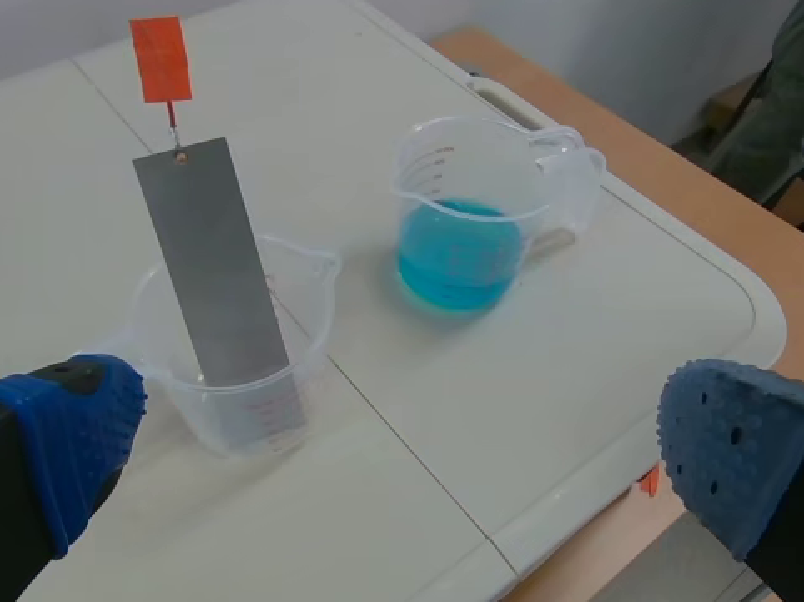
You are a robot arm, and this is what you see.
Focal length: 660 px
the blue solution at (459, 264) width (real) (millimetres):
72
